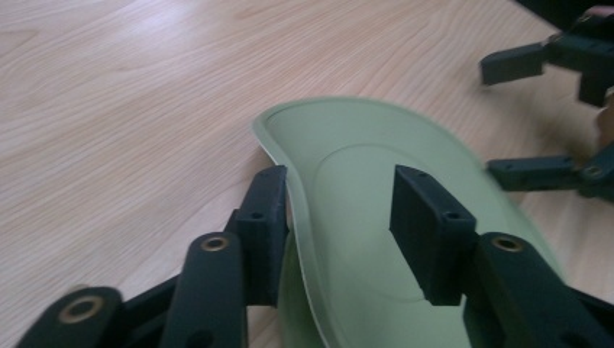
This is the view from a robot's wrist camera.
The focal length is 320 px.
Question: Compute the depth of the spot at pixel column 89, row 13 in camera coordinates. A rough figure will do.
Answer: 8 inches.

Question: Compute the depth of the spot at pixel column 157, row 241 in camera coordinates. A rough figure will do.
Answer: 6 inches.

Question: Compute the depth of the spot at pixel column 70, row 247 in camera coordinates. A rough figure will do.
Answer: 5 inches.

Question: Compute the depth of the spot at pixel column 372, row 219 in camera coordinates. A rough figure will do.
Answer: 6 inches.

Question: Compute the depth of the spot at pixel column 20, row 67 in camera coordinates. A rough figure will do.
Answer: 7 inches.

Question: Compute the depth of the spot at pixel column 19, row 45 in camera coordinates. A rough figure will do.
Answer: 7 inches.

